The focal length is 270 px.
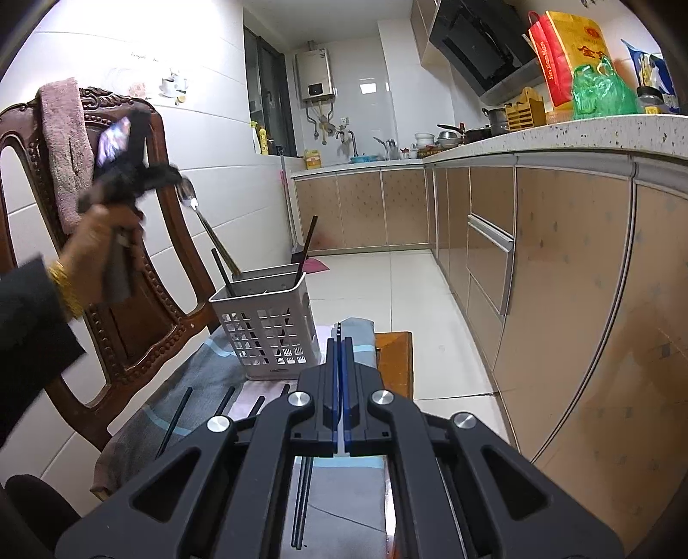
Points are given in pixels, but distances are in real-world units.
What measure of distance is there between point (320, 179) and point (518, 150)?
6.146 ft

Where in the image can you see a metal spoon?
(202, 219)

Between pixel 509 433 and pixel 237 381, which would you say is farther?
pixel 509 433

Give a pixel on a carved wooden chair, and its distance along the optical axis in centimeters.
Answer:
[144, 278], 36.4 centimeters

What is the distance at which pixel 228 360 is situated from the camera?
459 millimetres

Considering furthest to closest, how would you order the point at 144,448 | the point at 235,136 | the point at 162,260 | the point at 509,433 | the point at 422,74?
the point at 422,74 → the point at 235,136 → the point at 162,260 → the point at 509,433 → the point at 144,448

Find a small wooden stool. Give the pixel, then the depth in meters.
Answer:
[394,357], 0.415 meters

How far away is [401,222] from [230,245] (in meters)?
1.458

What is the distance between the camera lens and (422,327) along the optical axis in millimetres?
1196

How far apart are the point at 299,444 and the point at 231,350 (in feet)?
1.582

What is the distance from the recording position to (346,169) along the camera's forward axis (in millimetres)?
2086

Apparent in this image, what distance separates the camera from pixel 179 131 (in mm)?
854

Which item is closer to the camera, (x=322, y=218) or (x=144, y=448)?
(x=144, y=448)

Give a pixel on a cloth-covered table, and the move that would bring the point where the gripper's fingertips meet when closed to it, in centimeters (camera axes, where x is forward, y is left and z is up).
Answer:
[207, 379], offset (28.3, 24.4, -14.5)

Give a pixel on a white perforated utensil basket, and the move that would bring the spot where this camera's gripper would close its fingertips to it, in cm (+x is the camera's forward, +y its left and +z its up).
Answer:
(269, 327), offset (23.5, 10.3, -3.3)

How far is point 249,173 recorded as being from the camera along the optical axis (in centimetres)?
147.9

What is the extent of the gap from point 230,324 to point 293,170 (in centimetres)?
215.2

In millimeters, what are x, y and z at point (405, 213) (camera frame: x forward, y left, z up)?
(2155, -553, 560)

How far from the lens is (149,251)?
0.764 meters

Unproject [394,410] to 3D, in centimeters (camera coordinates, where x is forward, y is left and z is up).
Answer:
(7.1, -1.6, -3.9)

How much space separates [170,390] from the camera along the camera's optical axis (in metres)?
0.372

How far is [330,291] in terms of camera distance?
172.9 centimetres

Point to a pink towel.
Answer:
[67,151]
